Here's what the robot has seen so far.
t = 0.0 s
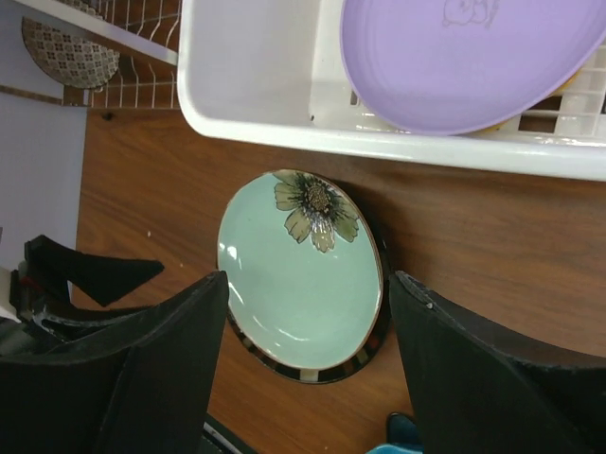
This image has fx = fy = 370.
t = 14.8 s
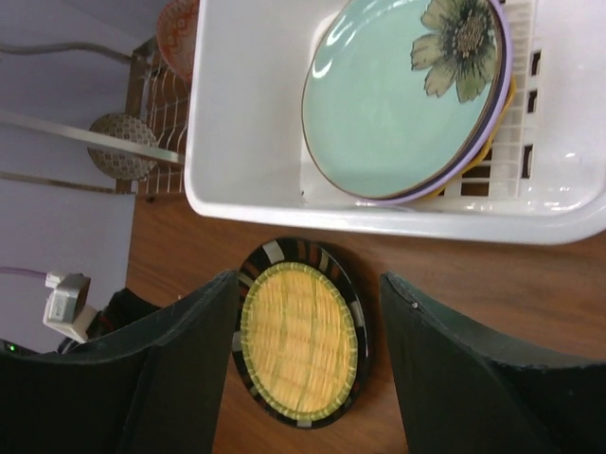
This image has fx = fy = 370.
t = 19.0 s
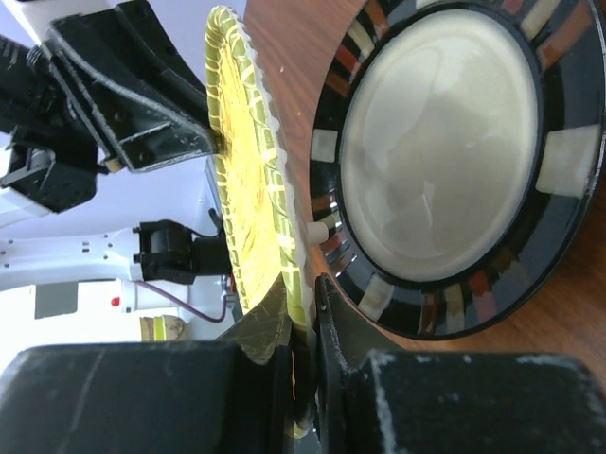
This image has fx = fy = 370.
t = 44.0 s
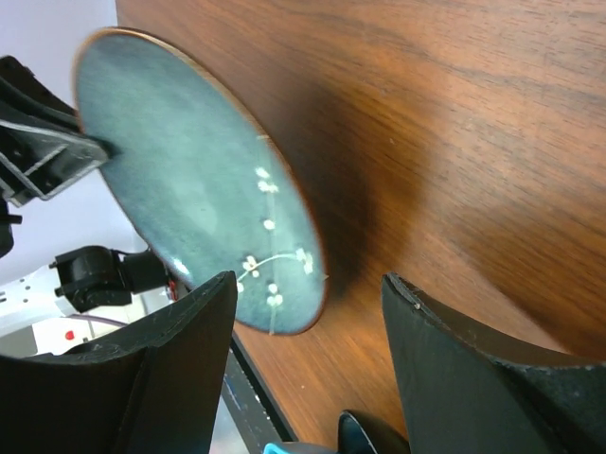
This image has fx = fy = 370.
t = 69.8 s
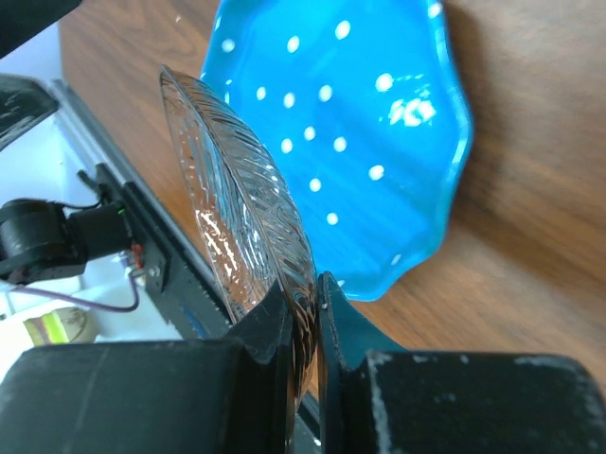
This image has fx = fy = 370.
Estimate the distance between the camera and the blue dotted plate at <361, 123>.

19.6cm

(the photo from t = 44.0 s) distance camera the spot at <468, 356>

6.7cm

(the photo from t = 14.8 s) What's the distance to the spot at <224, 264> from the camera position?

58.7cm

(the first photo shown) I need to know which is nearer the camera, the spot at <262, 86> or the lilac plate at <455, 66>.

the lilac plate at <455, 66>

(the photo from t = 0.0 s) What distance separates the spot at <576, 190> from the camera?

28.6cm

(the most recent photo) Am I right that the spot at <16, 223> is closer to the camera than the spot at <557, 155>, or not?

no

